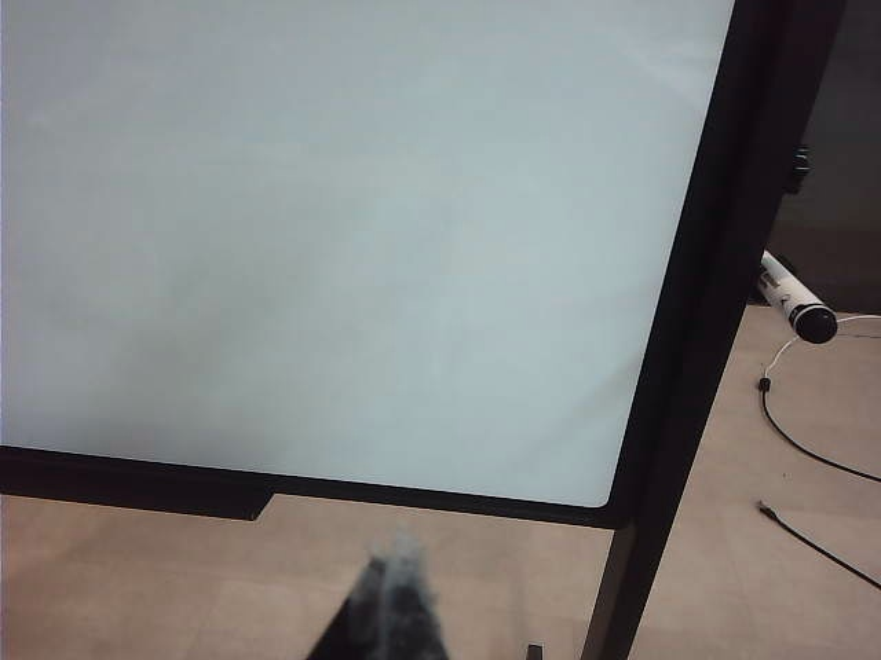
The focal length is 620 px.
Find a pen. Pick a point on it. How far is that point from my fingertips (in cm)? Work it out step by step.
Where the fingertips would meet: at (389, 571), depth ≈ 9.6 cm
Pen: at (794, 297), depth ≈ 26.1 cm
Ahead = object depth - fingertip depth = 26.1 - 9.6 = 16.5 cm
Right of the fingertips ≈ 15.2 cm
Down from the fingertips ≈ -5.0 cm
Distance = sqrt(ahead^2 + right^2 + down^2) = sqrt(16.5^2 + 15.2^2 + (-5.0)^2) = 23.0 cm
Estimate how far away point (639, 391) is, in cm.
33.9
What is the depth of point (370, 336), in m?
0.337
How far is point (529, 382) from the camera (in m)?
0.343
